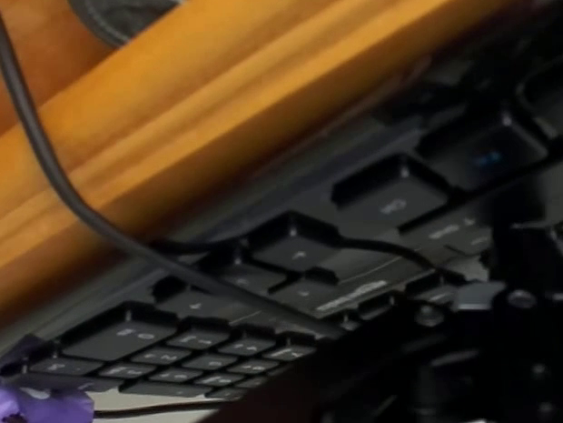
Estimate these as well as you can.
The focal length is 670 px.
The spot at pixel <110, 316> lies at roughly nineteen centimetres from the camera.
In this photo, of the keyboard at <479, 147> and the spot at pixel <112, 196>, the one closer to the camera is the keyboard at <479, 147>.
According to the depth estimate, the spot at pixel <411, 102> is twelve centimetres from the camera.
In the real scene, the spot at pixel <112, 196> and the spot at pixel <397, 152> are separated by seven centimetres, point to point.
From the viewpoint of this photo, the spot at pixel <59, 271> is nineteen centimetres away.
